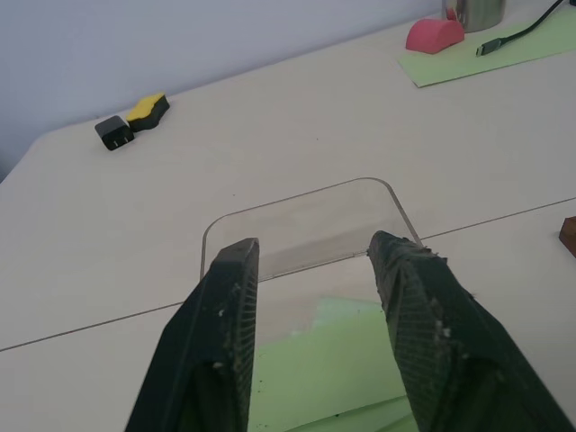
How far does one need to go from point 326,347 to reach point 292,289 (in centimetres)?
5.2

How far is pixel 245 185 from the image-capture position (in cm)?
32.9

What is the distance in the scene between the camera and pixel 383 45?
1.647 ft

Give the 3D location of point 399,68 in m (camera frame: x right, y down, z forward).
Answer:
(0.138, -0.185, 0.433)

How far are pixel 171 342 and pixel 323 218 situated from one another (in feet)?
0.682

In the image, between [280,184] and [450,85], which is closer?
[280,184]

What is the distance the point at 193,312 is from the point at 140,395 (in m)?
0.016

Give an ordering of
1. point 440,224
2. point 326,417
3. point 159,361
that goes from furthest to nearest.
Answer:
point 440,224
point 326,417
point 159,361

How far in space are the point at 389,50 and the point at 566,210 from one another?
35.1 centimetres

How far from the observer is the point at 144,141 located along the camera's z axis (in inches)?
18.41

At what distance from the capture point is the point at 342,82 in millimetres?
444

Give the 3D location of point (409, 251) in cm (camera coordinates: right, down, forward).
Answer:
(2.8, 0.7, 7.9)

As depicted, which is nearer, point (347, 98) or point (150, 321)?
point (150, 321)

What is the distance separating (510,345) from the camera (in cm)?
6.2

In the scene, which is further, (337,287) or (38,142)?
(38,142)

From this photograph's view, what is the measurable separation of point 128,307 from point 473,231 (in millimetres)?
240

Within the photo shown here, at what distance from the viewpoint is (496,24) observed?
1.466ft

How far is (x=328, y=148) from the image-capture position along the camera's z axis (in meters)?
0.338

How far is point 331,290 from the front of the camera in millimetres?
207

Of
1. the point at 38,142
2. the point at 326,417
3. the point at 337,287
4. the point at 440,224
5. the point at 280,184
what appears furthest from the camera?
the point at 38,142

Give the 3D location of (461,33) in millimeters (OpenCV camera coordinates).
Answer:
(216, -230, 434)

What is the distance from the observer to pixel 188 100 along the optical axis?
1.765 feet

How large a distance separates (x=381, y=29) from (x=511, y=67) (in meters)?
0.240
